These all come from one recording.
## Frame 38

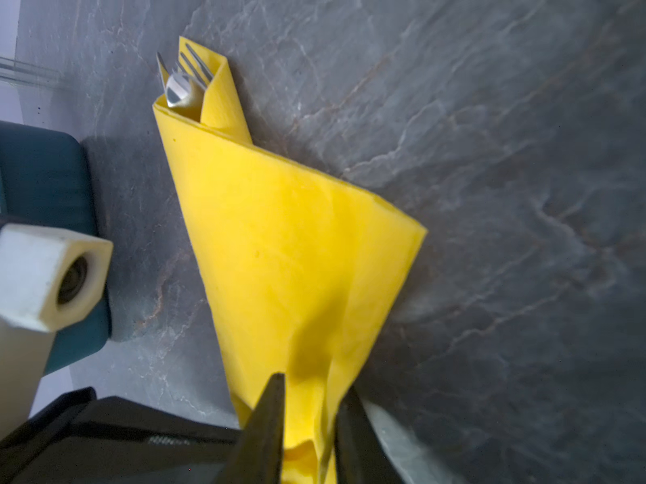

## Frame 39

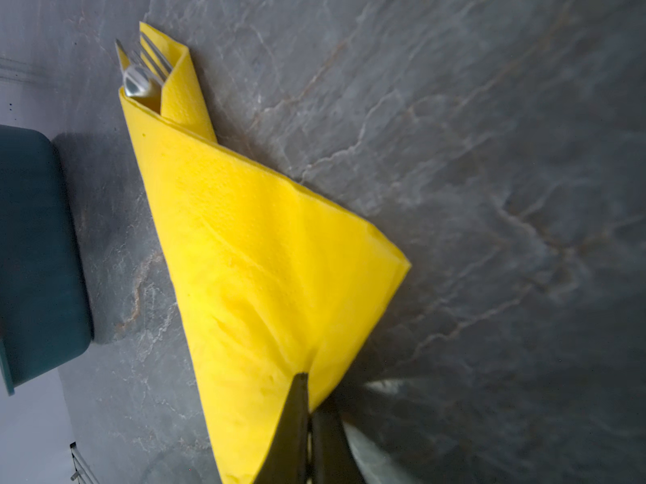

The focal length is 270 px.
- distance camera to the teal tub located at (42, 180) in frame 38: 22.9 cm
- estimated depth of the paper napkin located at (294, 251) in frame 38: 9.8 cm
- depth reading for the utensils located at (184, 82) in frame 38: 11.6 cm
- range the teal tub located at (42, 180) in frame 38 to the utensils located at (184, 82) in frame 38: 22.3 cm
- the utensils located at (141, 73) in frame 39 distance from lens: 11.7 cm
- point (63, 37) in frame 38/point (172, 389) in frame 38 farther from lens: point (63, 37) in frame 38
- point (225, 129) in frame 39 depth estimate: 10.5 cm
